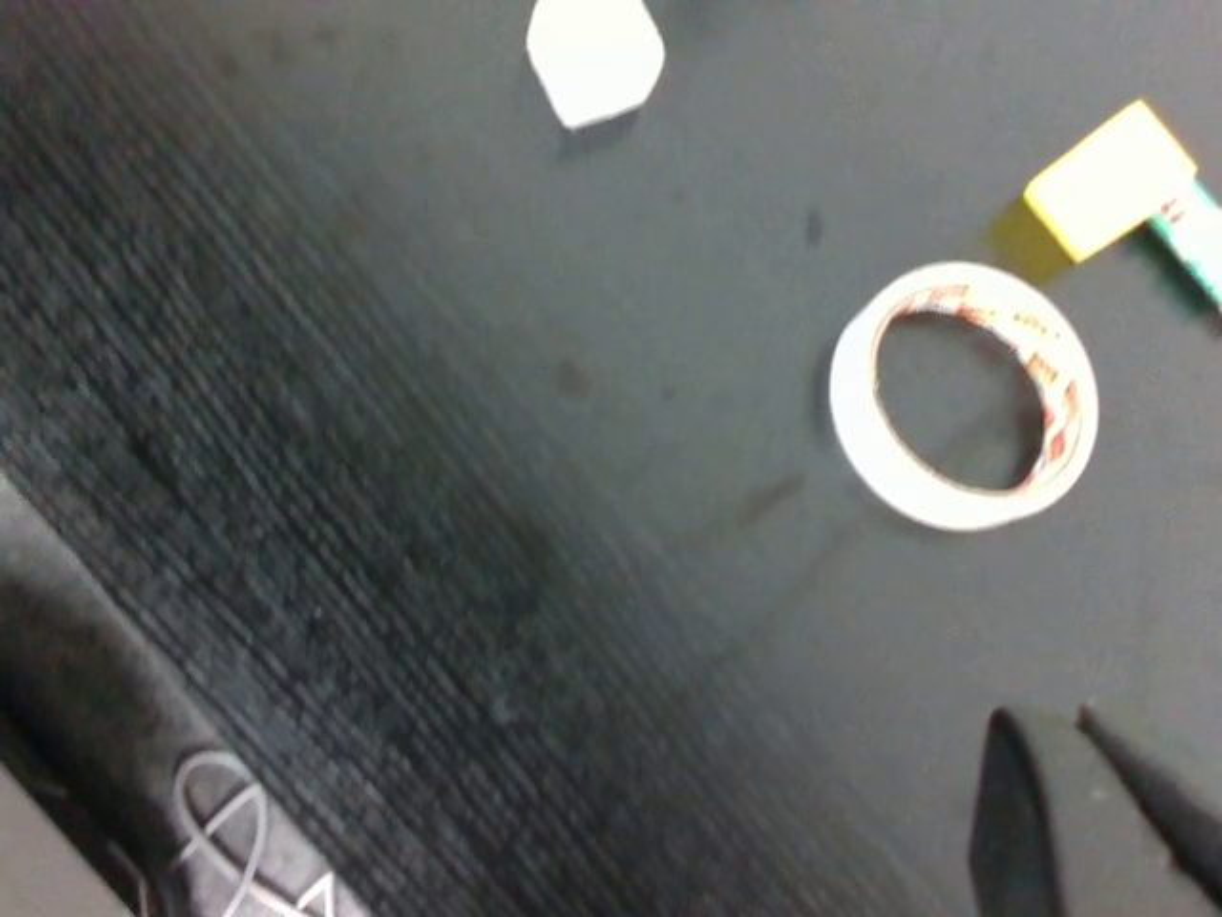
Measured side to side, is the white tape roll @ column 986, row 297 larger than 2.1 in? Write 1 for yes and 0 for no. 1
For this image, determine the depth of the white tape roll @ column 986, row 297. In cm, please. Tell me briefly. Measured from the camera, the white tape roll @ column 986, row 297 is 42.5 cm away.
